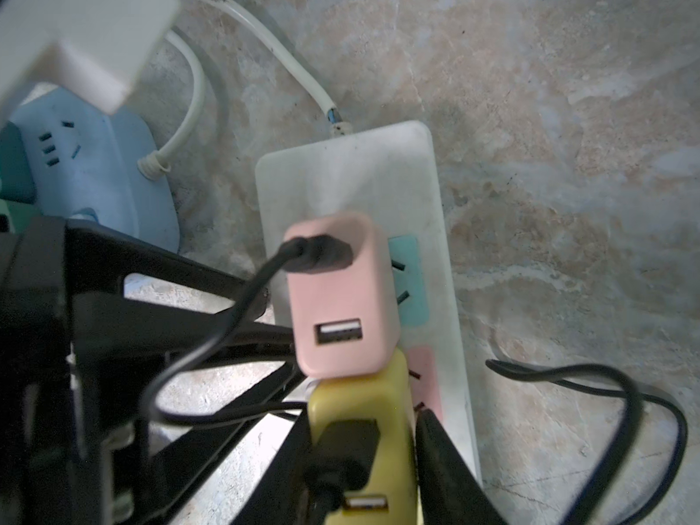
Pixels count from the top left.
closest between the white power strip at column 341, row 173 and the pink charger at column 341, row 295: pink charger
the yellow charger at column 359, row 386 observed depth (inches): 3
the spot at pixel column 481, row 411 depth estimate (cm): 14
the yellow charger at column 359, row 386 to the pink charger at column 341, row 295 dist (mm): 23
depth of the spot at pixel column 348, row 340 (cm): 8
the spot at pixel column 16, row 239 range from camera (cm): 7
